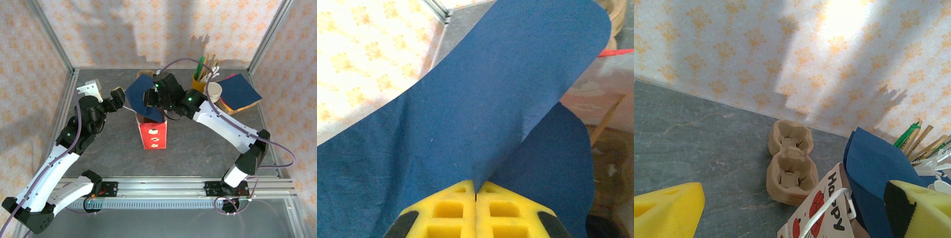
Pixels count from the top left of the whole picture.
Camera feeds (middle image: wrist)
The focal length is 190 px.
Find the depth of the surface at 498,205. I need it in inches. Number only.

2.8

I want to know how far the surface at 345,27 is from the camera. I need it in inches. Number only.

19.8

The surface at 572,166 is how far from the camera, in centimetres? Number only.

14.8

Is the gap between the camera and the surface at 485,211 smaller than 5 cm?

No

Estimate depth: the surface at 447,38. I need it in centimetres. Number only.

64.7

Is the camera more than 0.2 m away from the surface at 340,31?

Yes

